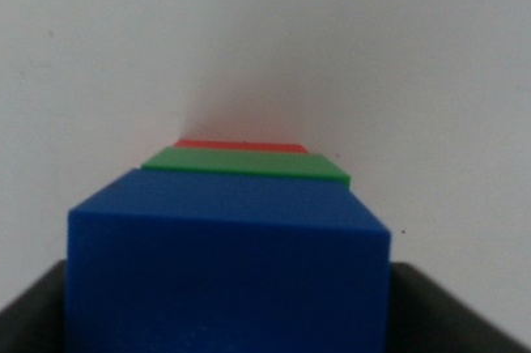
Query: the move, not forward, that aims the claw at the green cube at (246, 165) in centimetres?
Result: 0.7 right, 0.8 up
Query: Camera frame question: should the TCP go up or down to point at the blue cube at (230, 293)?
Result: up
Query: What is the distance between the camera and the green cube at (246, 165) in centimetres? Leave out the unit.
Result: 16.8
